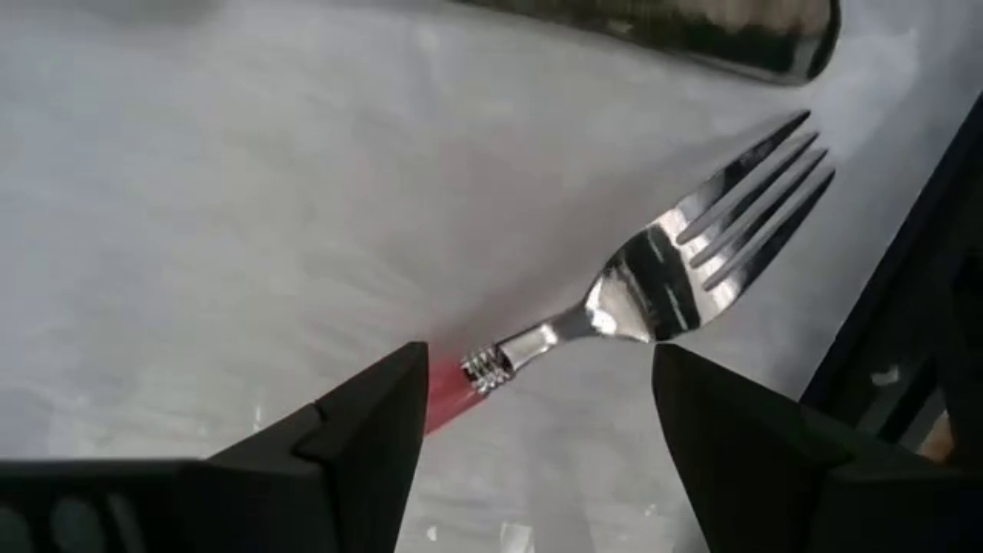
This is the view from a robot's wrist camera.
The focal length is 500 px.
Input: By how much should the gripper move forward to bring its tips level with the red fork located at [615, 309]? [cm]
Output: 1.1 centimetres
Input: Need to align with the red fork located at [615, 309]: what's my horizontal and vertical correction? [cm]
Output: right by 1.7 centimetres; up by 0.8 centimetres
